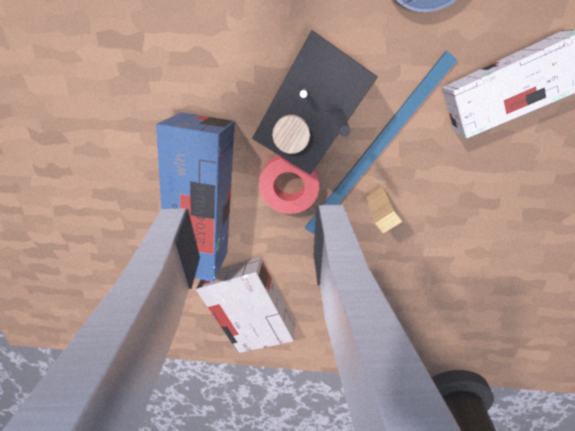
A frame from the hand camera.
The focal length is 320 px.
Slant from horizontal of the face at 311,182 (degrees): 0°
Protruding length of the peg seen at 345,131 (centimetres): 6 cm
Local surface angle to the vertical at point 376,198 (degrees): 0°
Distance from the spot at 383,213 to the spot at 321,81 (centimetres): 13 cm
